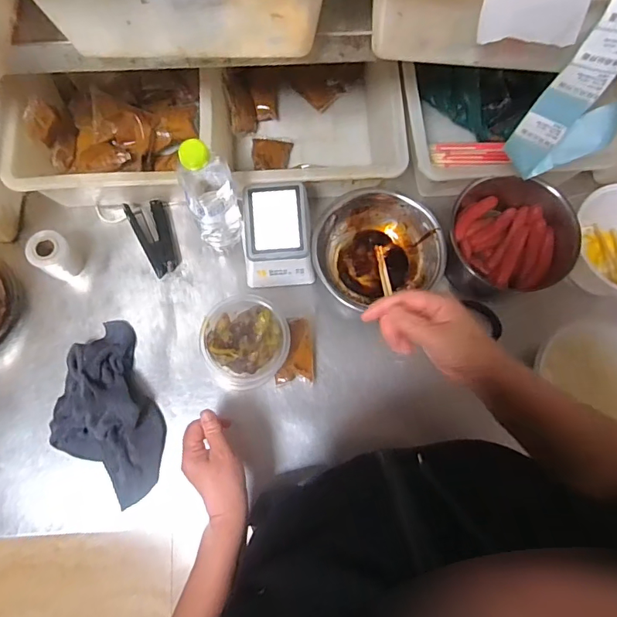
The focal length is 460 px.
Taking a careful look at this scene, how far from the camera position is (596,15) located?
350mm

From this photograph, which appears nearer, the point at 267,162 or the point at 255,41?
the point at 255,41

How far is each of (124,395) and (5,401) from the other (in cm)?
19.7

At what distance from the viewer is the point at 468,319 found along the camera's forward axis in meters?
0.42

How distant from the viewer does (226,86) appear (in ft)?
2.31

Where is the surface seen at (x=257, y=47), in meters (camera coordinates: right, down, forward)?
(-0.048, -0.243, 0.427)

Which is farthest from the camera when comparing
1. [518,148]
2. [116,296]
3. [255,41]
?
[116,296]

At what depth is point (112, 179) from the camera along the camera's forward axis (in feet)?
2.02

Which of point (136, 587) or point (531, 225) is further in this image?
point (136, 587)

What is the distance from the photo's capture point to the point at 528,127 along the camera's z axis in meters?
0.46

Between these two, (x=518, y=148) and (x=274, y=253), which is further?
(x=274, y=253)

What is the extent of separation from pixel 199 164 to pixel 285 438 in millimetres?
376

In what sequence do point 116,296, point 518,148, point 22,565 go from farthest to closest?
point 22,565 > point 116,296 > point 518,148

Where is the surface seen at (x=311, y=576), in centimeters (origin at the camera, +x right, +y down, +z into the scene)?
(0.2, 17.2, 29.7)

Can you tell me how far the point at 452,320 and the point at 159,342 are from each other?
43.1 cm

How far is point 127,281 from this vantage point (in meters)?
0.68

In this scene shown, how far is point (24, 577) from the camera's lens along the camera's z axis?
1.24m

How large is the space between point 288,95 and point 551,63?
1.492 ft

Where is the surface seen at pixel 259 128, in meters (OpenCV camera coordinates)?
(-0.081, -0.295, 0.755)

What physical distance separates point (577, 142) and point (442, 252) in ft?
0.70

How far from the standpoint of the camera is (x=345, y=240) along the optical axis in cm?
70.6

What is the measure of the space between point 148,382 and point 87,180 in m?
0.29

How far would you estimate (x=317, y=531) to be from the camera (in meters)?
0.35
